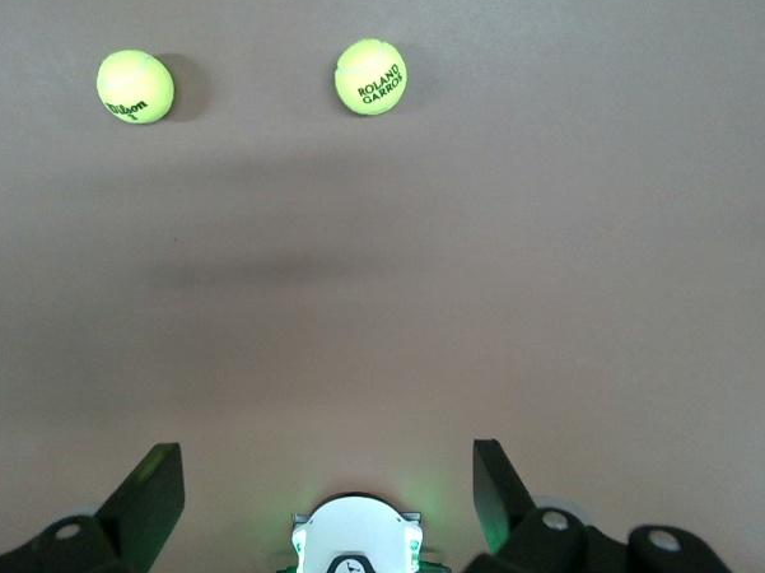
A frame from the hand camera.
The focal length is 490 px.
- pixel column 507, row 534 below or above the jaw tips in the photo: below
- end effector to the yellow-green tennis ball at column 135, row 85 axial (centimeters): 31.4
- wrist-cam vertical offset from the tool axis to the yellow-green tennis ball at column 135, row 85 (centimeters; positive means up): 19.4
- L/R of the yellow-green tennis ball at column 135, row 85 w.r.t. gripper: left
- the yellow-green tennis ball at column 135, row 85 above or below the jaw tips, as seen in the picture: above
